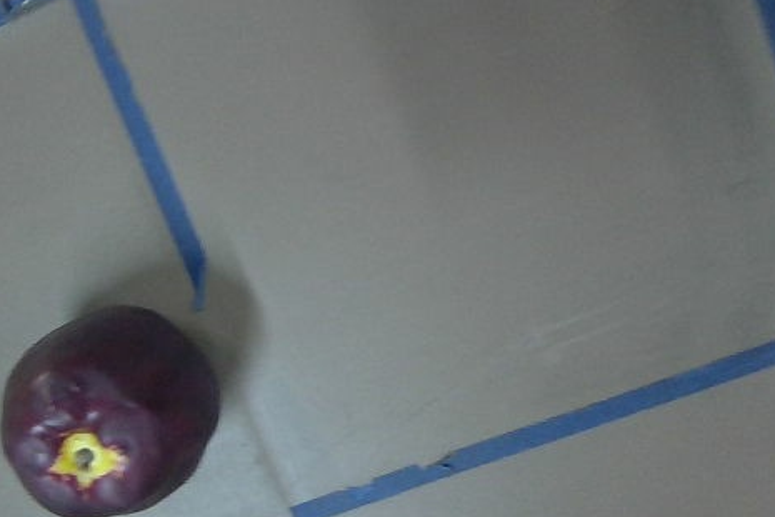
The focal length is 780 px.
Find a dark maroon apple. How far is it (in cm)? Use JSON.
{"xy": [110, 404], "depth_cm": 25.8}
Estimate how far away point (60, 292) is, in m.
0.323
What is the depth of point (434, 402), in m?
0.318
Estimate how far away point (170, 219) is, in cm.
31.4
